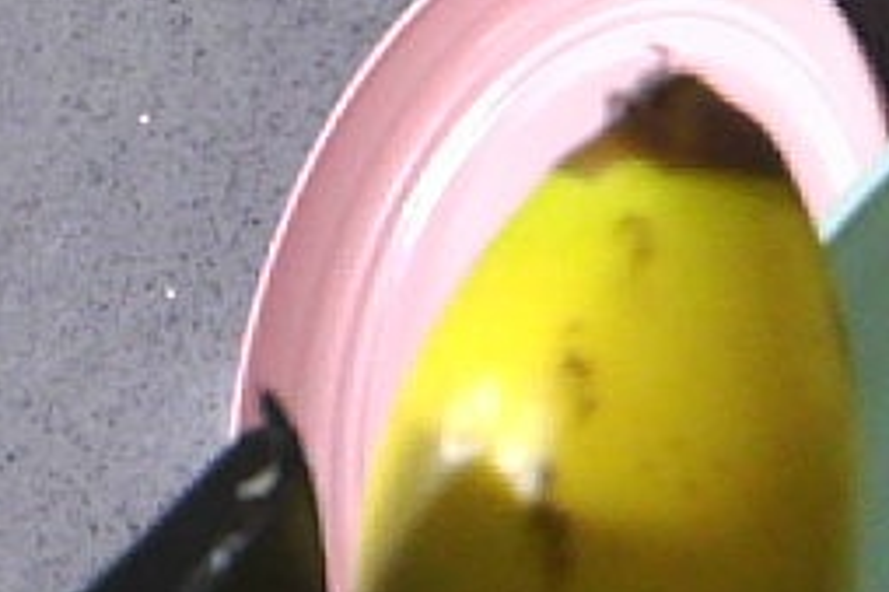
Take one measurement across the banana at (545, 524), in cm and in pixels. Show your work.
True span: about 3.4 cm
Endpoints: (368, 490), (852, 584)
Apparent span = sqrt((852 - 368)^2 + (584 - 490)^2) = 493 px
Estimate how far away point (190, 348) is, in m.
0.480
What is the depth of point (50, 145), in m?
0.589
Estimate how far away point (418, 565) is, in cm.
11.1
